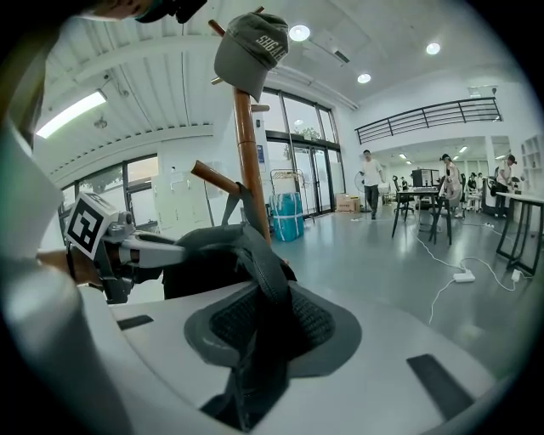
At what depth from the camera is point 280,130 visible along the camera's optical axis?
344.4 centimetres

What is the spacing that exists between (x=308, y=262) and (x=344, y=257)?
48.4 cm

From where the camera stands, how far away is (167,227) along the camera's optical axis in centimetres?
182.2

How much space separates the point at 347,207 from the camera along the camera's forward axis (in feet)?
13.84

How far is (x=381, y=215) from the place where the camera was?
3.12m

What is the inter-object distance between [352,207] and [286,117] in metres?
3.73

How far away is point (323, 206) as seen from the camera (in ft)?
14.73

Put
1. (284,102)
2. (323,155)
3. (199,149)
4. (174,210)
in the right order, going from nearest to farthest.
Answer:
(174,210)
(199,149)
(284,102)
(323,155)

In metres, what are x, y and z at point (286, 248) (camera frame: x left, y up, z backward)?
(-0.227, -0.508, -2.113)

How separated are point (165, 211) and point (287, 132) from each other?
3766 mm

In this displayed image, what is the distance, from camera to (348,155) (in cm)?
465.2

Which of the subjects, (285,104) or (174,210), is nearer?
(174,210)

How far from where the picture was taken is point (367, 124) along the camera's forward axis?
13.544 ft

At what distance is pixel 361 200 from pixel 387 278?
4.52 meters

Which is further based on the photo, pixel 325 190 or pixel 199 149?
pixel 325 190

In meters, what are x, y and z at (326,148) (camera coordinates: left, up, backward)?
(-2.054, 2.694, -4.370)

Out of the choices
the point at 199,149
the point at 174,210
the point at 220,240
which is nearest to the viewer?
the point at 220,240

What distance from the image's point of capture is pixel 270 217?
3070 mm

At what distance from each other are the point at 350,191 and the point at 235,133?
15.808 feet

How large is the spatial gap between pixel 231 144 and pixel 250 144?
2.99 metres

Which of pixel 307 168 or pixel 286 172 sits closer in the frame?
pixel 286 172

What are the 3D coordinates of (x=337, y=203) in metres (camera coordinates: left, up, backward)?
(-2.434, 0.559, -4.530)

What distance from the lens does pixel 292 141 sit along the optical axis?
3.64 metres
